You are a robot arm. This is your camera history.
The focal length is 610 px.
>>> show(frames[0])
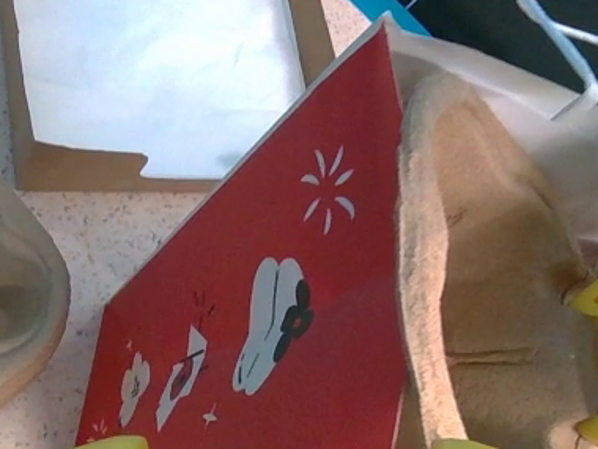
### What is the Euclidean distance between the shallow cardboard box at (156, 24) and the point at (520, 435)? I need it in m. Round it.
0.35 metres

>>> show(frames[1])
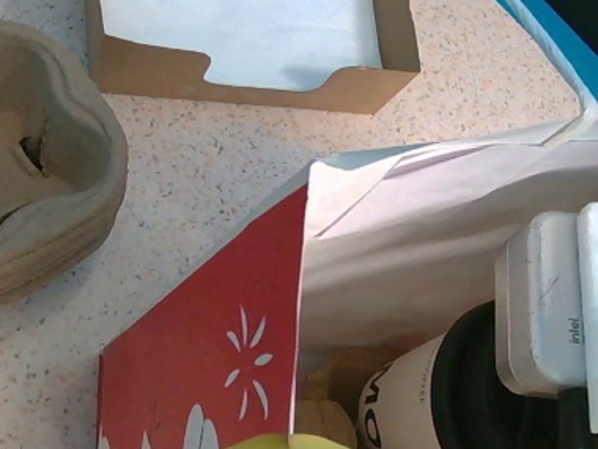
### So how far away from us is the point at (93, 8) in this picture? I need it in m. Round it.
0.35 metres

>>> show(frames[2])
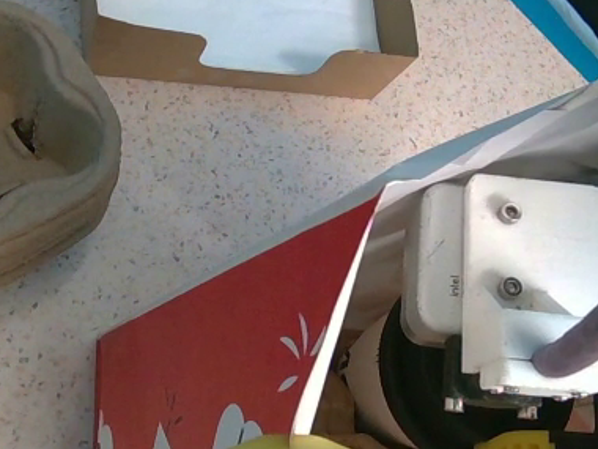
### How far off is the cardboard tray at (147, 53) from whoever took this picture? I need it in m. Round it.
0.35 metres

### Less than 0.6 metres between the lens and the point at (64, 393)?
yep

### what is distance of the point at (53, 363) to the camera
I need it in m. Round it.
0.31 metres

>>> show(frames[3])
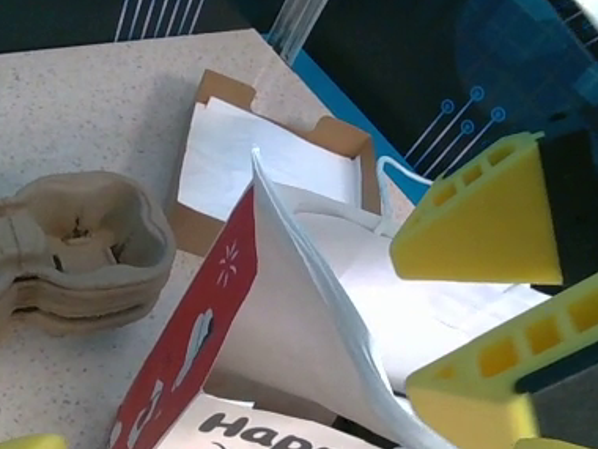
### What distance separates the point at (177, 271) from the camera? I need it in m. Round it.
0.54 metres

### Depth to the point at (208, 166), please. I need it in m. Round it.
0.62 metres

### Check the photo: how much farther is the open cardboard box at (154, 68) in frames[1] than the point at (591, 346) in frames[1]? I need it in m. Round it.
0.22 metres

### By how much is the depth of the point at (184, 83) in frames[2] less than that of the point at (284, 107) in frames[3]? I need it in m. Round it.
0.39 metres

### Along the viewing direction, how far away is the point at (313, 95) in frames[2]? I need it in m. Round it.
0.43 metres

